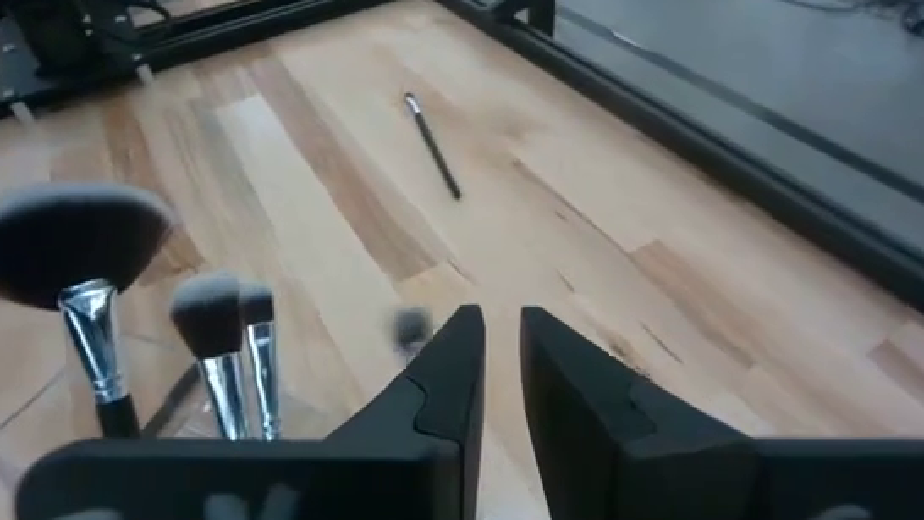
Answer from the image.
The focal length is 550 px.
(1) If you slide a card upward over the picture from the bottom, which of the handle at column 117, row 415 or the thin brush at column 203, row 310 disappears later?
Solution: The thin brush.
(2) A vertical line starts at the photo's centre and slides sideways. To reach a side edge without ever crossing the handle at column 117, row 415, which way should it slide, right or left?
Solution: Right.
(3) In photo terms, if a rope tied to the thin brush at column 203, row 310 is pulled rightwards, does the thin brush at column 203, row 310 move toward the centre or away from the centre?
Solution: Toward the centre.
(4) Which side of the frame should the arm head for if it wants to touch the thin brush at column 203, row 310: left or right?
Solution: Left.
